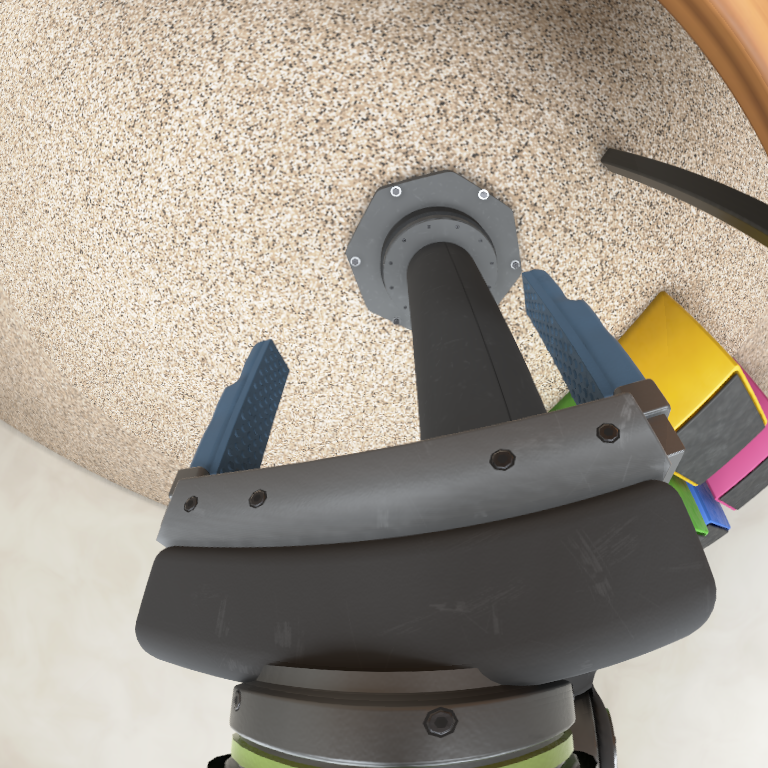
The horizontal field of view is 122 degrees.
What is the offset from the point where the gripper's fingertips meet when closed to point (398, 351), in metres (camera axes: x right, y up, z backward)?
(0.041, 0.078, -1.004)

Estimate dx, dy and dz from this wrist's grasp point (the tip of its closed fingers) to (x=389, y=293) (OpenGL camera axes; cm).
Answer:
(0.8, 19.6, -71.9)

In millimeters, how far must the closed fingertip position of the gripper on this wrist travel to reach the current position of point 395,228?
745

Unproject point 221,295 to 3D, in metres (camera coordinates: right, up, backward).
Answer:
(-0.503, 0.274, -1.021)

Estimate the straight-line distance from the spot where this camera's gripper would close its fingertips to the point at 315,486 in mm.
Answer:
97

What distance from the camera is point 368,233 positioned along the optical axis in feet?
2.823

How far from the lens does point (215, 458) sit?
107 mm

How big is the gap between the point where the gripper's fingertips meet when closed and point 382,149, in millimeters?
814

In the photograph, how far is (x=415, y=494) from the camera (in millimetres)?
62

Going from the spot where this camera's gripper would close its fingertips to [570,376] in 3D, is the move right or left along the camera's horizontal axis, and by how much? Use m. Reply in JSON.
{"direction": "right", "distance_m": 0.053}

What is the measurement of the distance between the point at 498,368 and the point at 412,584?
0.399 meters

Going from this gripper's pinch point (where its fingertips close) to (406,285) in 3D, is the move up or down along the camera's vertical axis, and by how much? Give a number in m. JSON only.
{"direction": "up", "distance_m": 0.213}

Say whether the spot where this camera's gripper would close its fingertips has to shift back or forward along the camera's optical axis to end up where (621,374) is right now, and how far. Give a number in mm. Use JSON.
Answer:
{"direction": "back", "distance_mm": 72}

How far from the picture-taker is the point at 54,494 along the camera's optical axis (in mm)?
1520

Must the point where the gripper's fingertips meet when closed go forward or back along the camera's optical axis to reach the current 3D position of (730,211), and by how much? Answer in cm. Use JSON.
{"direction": "forward", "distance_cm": 19.7}

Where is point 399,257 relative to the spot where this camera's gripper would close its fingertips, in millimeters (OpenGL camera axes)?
(31, 269, -656)

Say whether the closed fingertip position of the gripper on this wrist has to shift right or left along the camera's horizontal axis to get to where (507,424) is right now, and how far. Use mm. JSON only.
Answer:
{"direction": "right", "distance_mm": 18}

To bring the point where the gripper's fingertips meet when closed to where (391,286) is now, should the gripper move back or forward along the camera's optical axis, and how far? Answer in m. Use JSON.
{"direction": "forward", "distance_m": 0.706}

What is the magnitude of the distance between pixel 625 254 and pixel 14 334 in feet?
8.292

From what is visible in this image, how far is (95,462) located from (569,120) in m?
2.723
